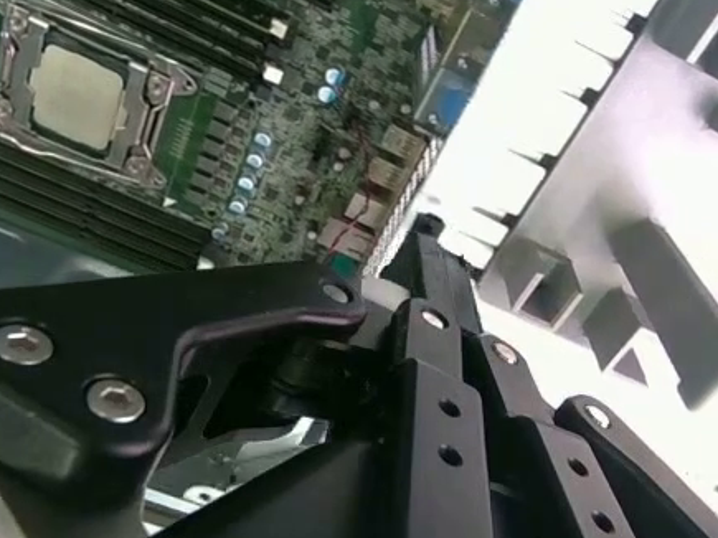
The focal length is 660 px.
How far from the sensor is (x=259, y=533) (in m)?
0.07

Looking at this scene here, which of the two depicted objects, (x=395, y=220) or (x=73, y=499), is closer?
(x=73, y=499)

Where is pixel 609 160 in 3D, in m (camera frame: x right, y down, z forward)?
(0.136, -0.058, 0.352)

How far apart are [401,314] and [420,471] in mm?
49

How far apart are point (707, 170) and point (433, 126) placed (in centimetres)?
20.6

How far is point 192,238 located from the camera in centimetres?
37.6

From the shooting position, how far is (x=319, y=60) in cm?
32.5

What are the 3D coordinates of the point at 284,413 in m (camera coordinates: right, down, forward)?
(-0.013, 0.025, 0.111)

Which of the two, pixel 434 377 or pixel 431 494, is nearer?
pixel 431 494

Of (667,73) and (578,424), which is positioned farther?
(667,73)

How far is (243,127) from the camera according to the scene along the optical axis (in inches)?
13.54

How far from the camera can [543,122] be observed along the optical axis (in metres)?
0.35

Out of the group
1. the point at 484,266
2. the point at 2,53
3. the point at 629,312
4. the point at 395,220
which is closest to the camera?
the point at 395,220

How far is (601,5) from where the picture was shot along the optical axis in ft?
1.06

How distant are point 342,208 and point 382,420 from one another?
0.24 m

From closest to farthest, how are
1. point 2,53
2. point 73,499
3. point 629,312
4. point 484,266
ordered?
1. point 73,499
2. point 2,53
3. point 629,312
4. point 484,266

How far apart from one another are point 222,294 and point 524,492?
5.4 centimetres

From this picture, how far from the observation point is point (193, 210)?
1.212ft

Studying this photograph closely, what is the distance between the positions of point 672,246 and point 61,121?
0.32 meters

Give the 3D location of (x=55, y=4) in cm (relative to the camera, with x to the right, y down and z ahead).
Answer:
(-14.4, -12.5, 32.0)

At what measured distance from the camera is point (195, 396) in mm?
97

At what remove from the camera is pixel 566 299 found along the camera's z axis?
1.160ft

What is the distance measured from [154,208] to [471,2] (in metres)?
0.22
